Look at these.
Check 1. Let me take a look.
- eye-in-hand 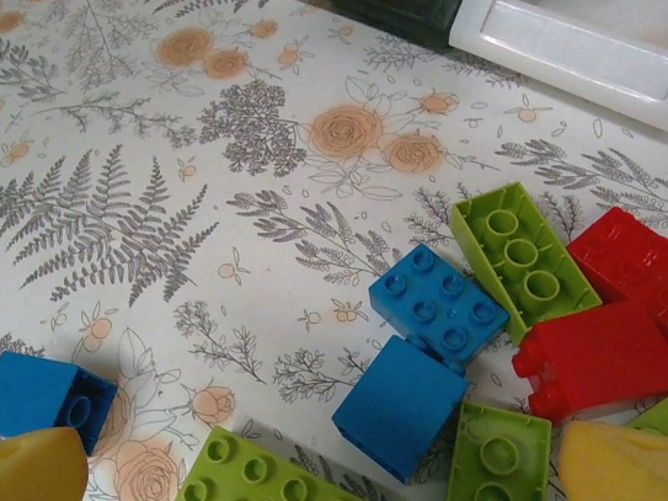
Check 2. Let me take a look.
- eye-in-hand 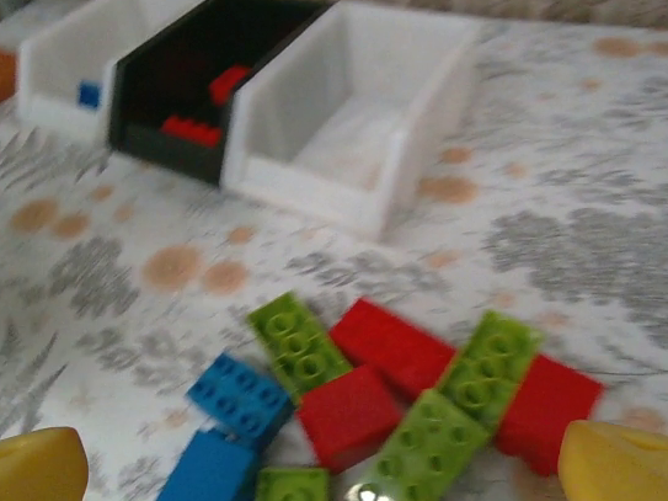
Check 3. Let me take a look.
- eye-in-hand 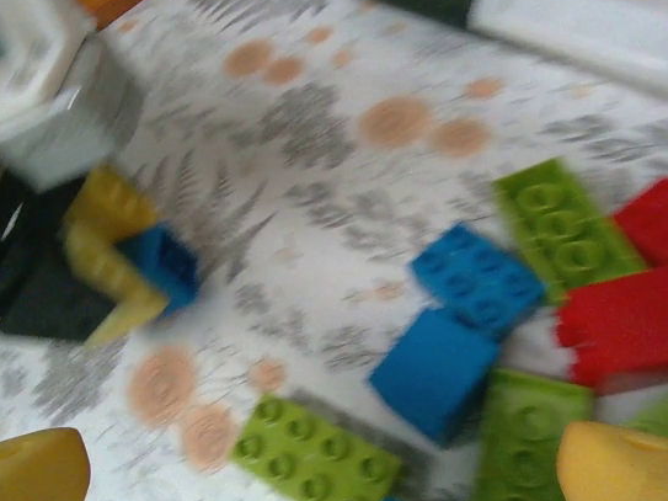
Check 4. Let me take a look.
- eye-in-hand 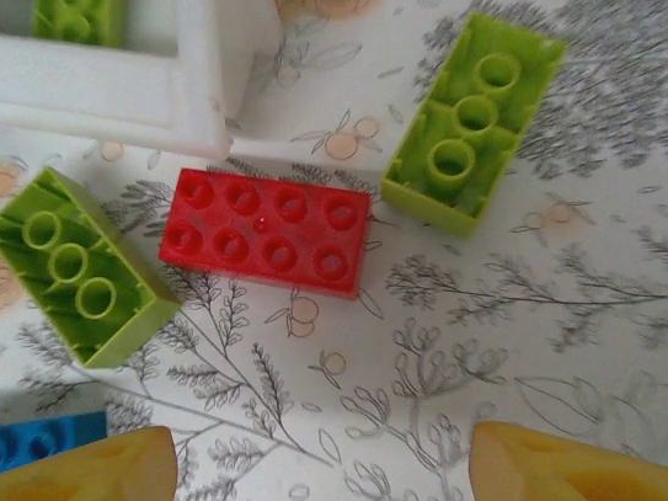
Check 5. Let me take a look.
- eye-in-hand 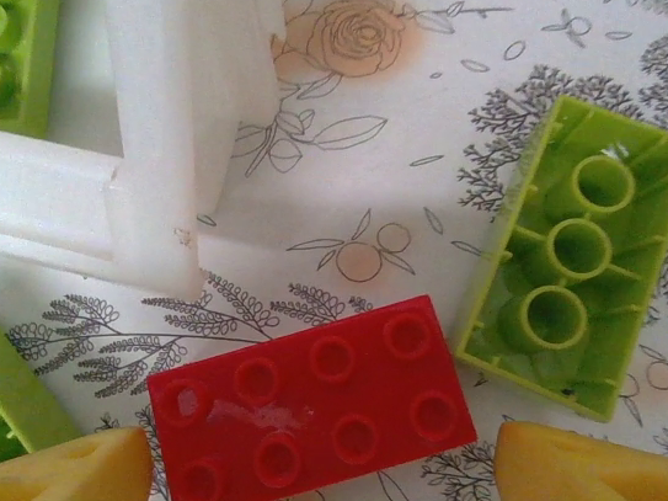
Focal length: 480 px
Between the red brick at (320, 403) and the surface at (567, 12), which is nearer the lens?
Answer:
The red brick at (320, 403).
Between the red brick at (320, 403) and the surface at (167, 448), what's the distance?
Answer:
2.9 centimeters.
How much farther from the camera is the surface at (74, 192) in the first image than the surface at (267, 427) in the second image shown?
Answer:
4.4 centimeters.
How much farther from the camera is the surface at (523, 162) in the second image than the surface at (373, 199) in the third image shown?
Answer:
10.2 centimeters.
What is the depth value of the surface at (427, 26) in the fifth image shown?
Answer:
14.2 centimeters.
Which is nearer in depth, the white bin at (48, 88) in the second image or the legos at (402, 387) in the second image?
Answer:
The legos.
